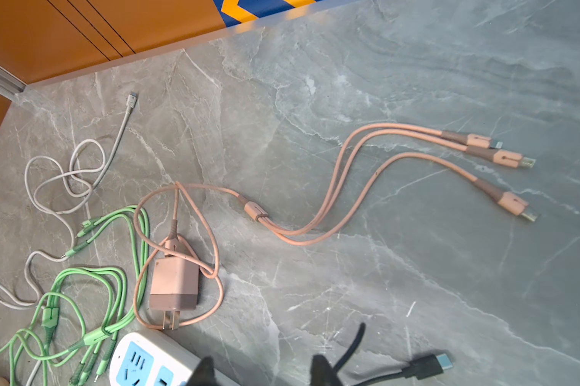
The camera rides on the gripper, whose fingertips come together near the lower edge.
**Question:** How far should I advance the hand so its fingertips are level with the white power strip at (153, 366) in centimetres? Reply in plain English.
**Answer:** The approach depth from the fingertips to the white power strip at (153, 366) is about 8.2 centimeters.

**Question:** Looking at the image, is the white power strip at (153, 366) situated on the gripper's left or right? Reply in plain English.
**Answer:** To center on the white power strip at (153, 366), the arm must translate left.

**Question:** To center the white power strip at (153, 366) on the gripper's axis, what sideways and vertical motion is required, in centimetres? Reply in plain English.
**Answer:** Aligning the claw with the white power strip at (153, 366) in the gripper frame takes 9.5 centimeters left and 11.2 centimeters down.

